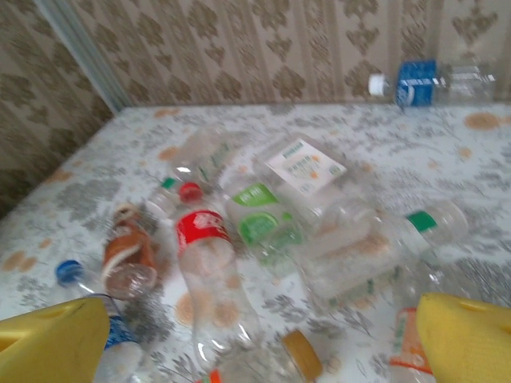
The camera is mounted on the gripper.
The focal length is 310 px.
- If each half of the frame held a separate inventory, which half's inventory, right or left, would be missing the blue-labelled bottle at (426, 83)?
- Left.
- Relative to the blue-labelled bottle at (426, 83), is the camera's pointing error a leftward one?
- Yes.
